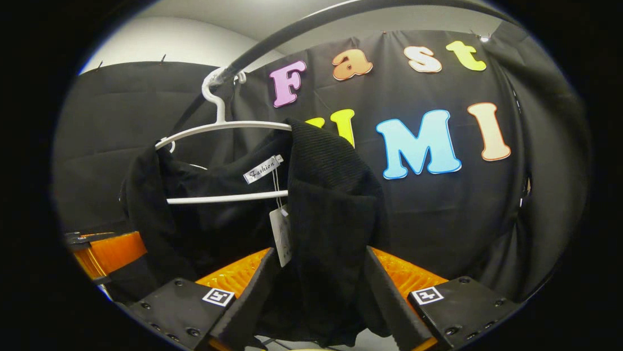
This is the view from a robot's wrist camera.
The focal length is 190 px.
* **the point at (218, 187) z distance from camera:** 229 millimeters
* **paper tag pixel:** (280, 232)
